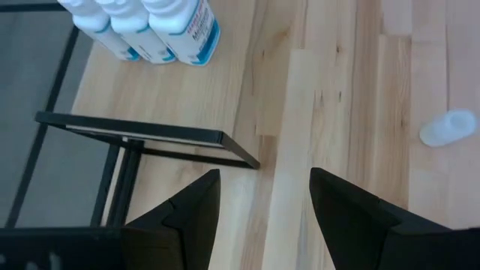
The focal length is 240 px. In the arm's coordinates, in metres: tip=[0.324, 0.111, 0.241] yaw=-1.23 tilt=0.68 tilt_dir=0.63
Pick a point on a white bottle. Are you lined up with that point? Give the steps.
White bottle: at (184, 23)
Where the gripper would land if lowered straight down: (289, 202)
Gap right in the picture ≈ -0.068 m
Gap up in the picture ≈ 0.132 m
Picture right, in the arm's axes = (cos(yaw), sin(yaw)) = (cos(-1.23), sin(-1.23)) = (0.334, -0.942)
Picture up, in the arm's axes = (-sin(yaw), cos(yaw)) = (0.942, 0.334)
Move = gap right * picture right + gap up * picture up = -0.068 * (0.334, -0.942) + 0.132 * (0.942, 0.334) = (0.102, 0.108) m
Target = tip + move = (0.324, 0.111) + (0.102, 0.108) = (0.426, 0.219) m
Distance to move = sqrt(0.102^2 + 0.108^2) = 0.149 m
Lined up (within 0.02 m)? 0.149 >= 0.02, so no
